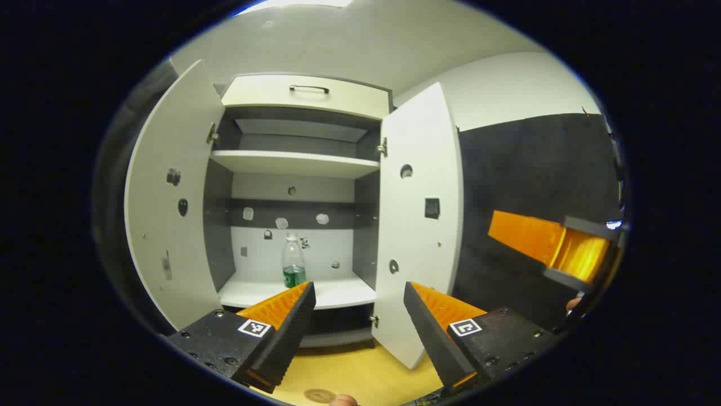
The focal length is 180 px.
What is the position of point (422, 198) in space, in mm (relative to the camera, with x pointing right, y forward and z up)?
(115, 312, 17)

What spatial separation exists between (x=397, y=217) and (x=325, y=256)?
1.347 ft

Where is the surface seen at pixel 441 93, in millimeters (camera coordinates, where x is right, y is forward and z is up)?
(151, 243, 234)

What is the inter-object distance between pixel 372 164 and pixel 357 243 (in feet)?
1.121

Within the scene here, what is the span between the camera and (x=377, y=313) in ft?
1.412

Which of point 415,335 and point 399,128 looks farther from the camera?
point 399,128

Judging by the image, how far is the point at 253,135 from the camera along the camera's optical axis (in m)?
0.573

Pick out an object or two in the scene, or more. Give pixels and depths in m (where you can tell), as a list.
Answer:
- coaster [319,395]
- bottle [293,263]: 0.412 m
- open cabinet [298,163]: 0.468 m

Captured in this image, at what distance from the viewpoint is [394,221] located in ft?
1.303

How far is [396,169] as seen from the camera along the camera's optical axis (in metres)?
0.394

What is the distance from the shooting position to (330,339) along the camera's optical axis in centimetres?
43.8

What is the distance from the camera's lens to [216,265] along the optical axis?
37.4 centimetres

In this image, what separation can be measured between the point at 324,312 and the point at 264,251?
366 mm

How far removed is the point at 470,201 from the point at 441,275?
55.0cm

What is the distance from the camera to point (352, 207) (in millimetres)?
717

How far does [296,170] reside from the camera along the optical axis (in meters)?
0.547

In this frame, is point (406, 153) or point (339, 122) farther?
point (339, 122)

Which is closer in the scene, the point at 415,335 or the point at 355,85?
the point at 415,335
